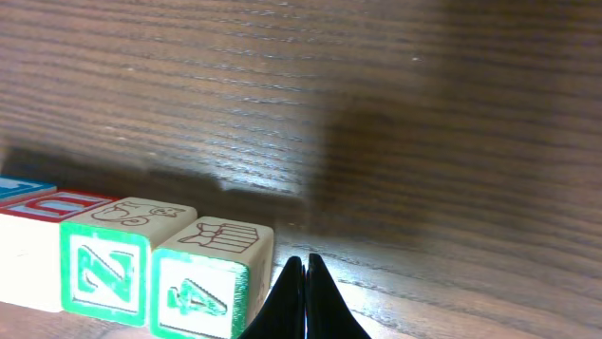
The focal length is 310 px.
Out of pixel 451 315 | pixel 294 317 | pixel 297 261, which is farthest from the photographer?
pixel 451 315

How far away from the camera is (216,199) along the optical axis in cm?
11.5

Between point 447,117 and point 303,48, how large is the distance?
0.052 meters

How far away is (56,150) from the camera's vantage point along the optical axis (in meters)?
0.122

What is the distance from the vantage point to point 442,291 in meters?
0.108

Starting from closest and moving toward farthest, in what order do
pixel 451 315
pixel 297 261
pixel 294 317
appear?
pixel 294 317, pixel 297 261, pixel 451 315

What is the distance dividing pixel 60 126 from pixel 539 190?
17.5 centimetres

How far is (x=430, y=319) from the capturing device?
0.110m

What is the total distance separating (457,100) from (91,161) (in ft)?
0.445

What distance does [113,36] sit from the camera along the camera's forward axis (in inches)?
4.39

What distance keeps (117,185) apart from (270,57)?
78 mm

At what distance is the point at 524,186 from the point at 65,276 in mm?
147

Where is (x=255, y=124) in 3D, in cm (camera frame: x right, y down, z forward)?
(-1.6, -1.6, 10.9)

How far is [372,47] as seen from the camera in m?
0.099

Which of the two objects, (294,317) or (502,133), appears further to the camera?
(502,133)

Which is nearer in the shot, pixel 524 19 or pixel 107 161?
pixel 524 19

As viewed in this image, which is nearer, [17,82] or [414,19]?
[414,19]

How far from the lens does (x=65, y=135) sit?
0.120 metres

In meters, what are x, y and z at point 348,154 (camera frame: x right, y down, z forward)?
(0.016, -0.005, 0.105)

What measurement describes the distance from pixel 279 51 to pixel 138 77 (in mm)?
54

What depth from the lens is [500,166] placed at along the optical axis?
99mm

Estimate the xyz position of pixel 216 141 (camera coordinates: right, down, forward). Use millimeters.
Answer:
(-31, -10, 112)

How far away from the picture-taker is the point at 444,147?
0.101 meters
